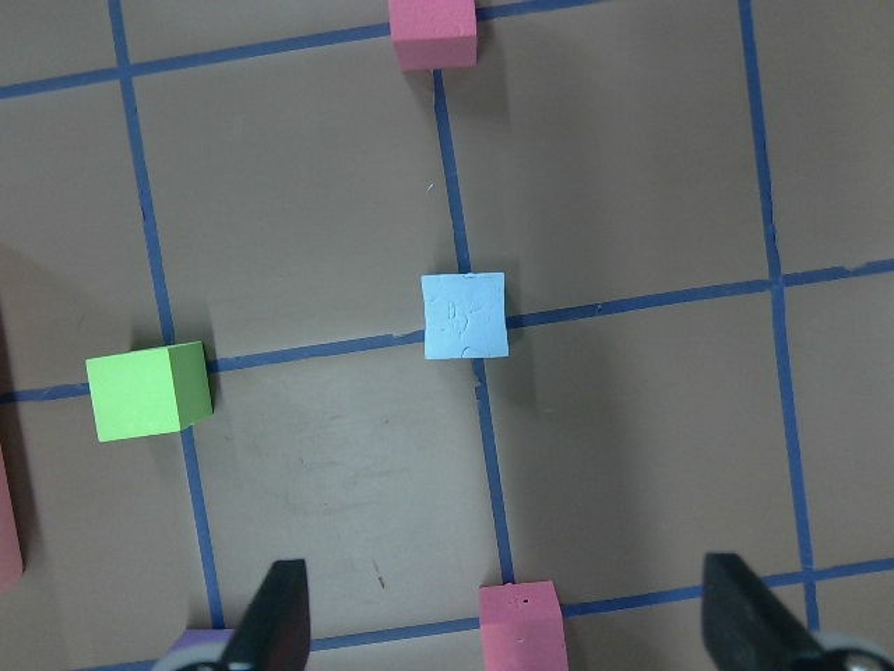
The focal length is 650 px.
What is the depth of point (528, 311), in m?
0.501
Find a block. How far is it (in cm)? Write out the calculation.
Location: (147, 392)
Opposite edges: (143, 351), (156, 434)
Span in the image = √((156 − 143)² + (434 − 351)²) = 84 px
Actual span ≈ 6.0 cm
Depth = focal length × actual span ÷ span in the image = 650 × 6.0 ÷ 84 = 46.4 cm
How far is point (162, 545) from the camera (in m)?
0.518
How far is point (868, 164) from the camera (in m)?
0.489
